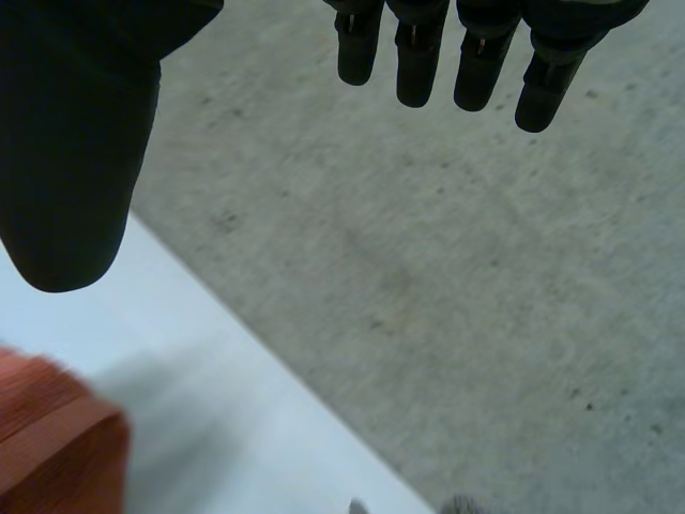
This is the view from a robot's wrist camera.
[INFO] viewer distance to pixel 666,245: 17.6 inches
[INFO] viewer distance to pixel 332,129: 18.3 inches
[INFO] viewer distance to pixel 399,393: 18.9 inches
